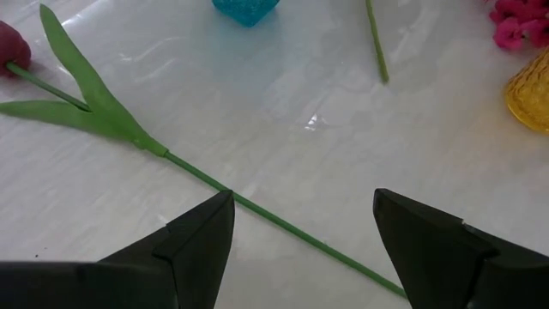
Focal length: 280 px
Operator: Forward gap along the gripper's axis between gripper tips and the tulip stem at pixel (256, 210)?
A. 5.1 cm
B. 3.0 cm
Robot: A. 5.1 cm
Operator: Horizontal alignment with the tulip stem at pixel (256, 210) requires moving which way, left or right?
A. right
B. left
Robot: B. left
